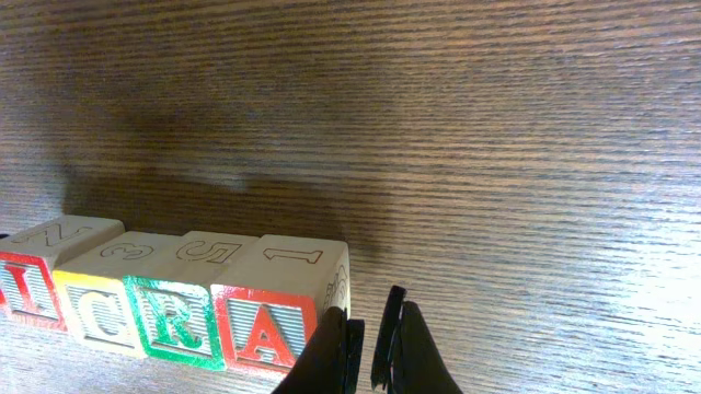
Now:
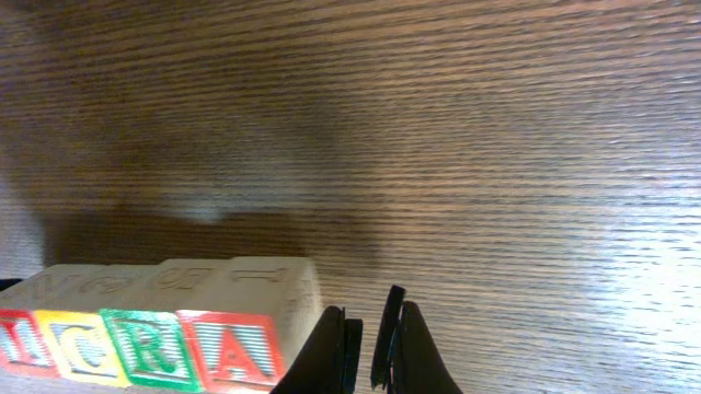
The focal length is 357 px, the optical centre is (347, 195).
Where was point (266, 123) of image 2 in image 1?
[320, 83]
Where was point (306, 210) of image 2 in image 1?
[354, 180]
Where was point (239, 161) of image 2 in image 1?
[285, 124]
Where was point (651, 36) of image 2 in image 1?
out of view
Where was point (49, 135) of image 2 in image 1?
[80, 90]
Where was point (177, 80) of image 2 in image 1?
[226, 33]
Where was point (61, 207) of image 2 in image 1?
[87, 169]
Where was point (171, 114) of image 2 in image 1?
[215, 71]
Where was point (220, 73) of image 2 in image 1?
[274, 27]
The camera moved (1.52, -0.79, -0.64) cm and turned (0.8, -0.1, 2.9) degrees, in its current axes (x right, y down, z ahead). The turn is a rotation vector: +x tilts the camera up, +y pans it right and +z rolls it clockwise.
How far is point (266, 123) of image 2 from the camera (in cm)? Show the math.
In image 1: (320, 83)
Lens distortion: small
Corrected for the turn = (320, 83) rotated by (-0.8, 0.1, -2.9) degrees = (315, 90)
Parallax in x = 315 - 266 = 49 px
Pixels from centre = 315 - 347 = -32 px
Depth = (focal length · move right - pixels from centre · move ahead) / parallax = (357 · 1.52 - (-32) · (-0.64)) / 49 = (542.64 - 20.48) / 49 = 522.16 / 49 = 10.7 cm
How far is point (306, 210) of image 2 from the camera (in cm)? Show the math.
In image 1: (354, 180)
Lens distortion: small
Corrected for the turn = (354, 180) rotated by (-0.8, 0.1, -2.9) degrees = (354, 185)
Parallax in x = 354 - 306 = 48 px
Pixels from centre = 354 - 347 = 7 px
Depth = (focal length · move right - pixels from centre · move ahead) / parallax = (357 · 1.52 - 7 · (-0.64)) / 48 = (542.64 - (-4.48)) / 48 = 547.12 / 48 = 11.4 cm
